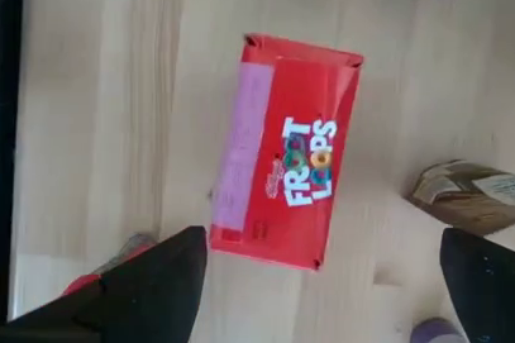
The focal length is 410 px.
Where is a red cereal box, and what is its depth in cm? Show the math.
Pixel: (281, 165)
Opposite edges: (262, 258), (305, 45)
Size in the image = √((305 − 262)² + (258 − 45)²) = 217 px
Physical size ≈ 7.1 cm
Depth = focal length × physical size / size in the image = 410 × 7.1 / 217 = 13.4 cm
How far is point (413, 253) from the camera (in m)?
0.268
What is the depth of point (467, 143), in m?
0.259
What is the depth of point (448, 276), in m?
0.104
